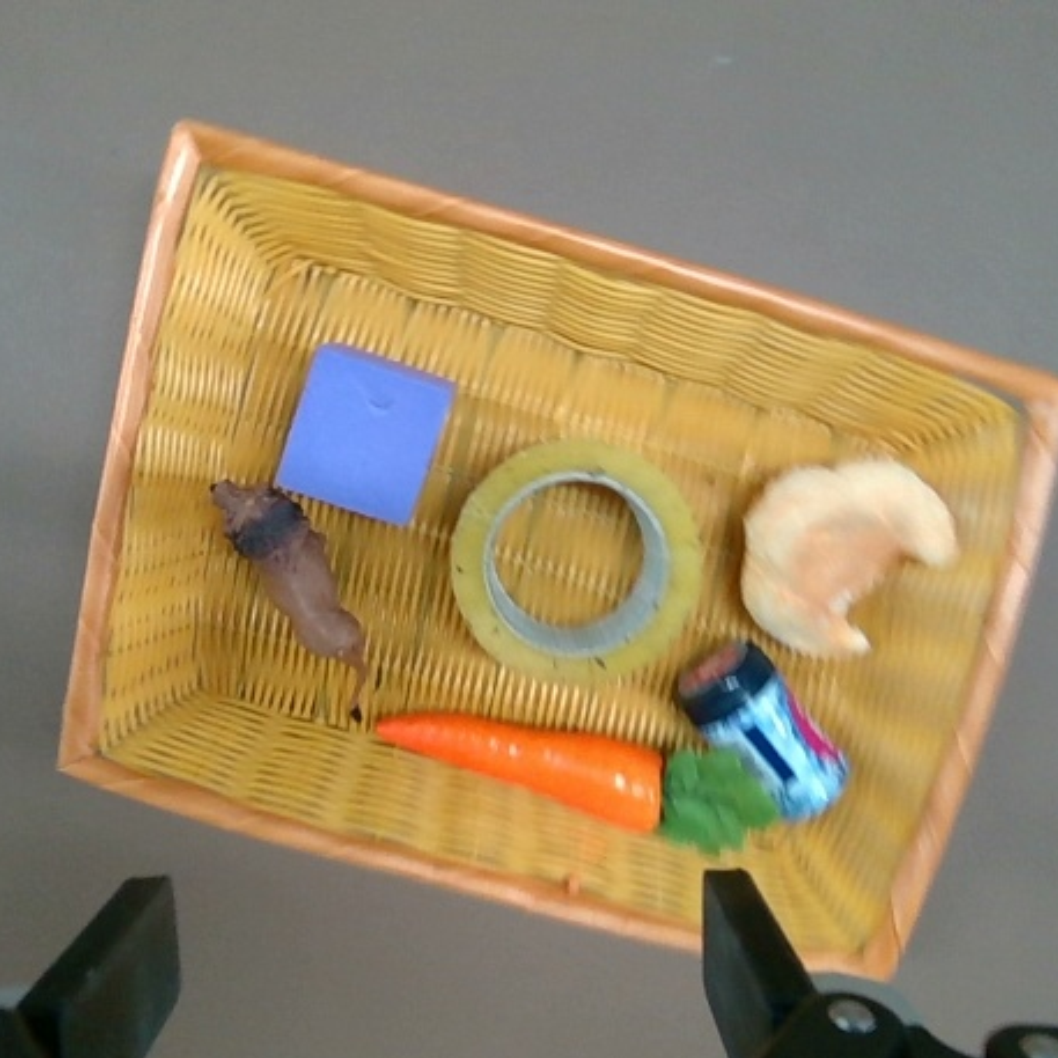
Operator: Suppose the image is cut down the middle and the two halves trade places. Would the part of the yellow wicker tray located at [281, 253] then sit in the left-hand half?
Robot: no
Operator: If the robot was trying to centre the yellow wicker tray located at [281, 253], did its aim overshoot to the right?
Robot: yes
